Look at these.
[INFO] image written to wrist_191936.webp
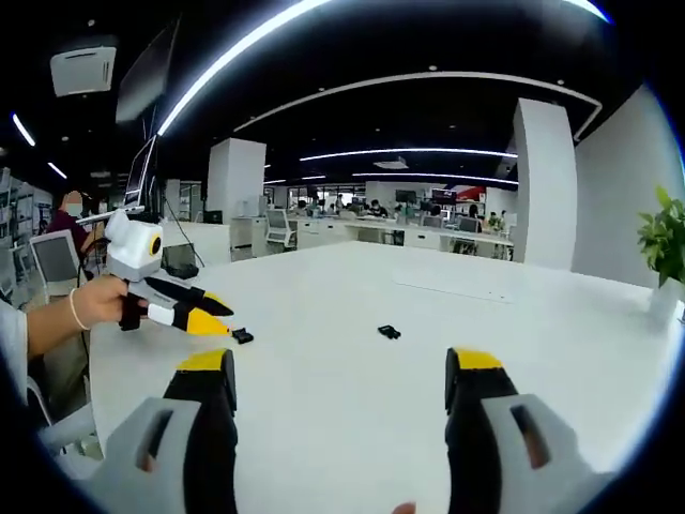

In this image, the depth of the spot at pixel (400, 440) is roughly twelve centimetres.
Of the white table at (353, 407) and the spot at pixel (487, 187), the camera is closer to the white table at (353, 407).
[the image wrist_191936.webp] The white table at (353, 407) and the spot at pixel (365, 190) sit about four hundred ninety-two centimetres from each other.
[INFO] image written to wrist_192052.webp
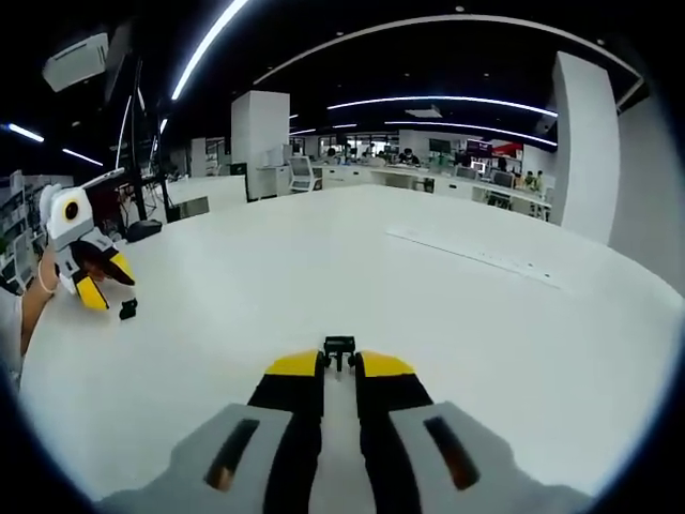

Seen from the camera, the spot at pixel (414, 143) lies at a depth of four hundred seventy centimetres.
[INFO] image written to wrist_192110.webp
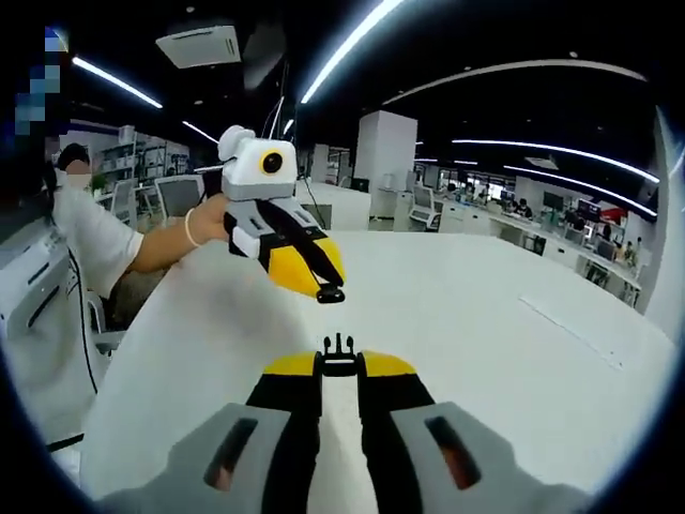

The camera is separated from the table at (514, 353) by eighteen centimetres.
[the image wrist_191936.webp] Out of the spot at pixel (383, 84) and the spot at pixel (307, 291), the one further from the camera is the spot at pixel (383, 84).
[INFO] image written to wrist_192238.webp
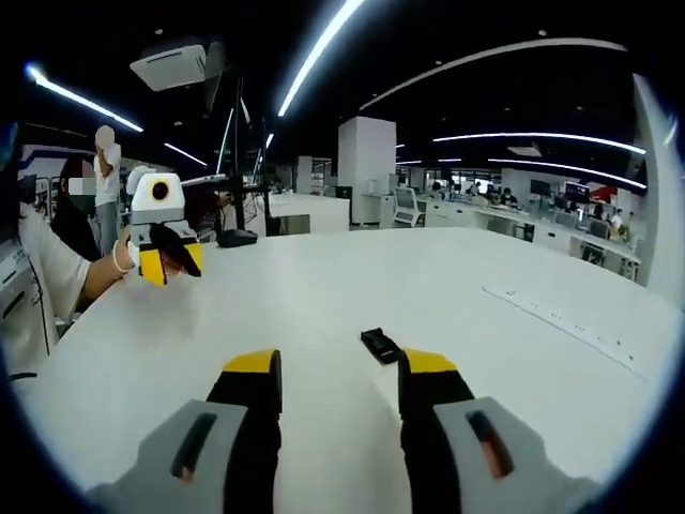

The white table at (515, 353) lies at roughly fourteen centimetres from the camera.
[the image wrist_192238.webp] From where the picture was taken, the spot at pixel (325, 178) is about five hundred seventy-seven centimetres away.
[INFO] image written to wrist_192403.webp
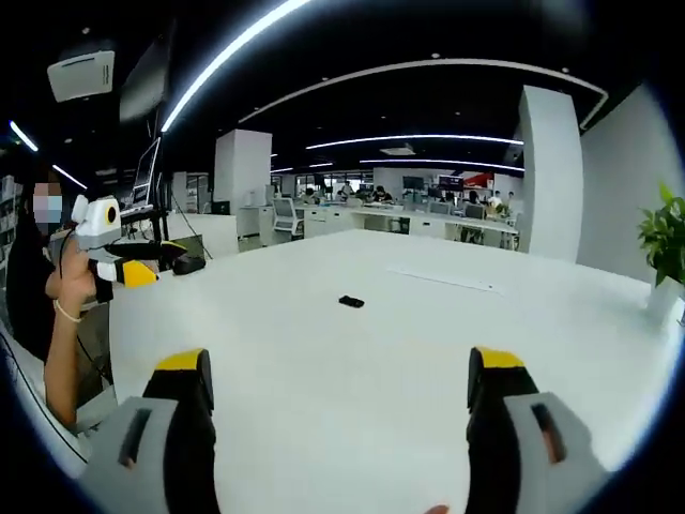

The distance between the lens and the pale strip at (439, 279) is forty-nine centimetres.
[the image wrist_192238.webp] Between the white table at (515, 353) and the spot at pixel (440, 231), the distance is sixty-one centimetres.
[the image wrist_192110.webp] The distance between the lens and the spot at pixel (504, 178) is four hundred fourteen centimetres.
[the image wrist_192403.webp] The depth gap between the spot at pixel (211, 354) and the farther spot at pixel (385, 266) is thirty-five centimetres.
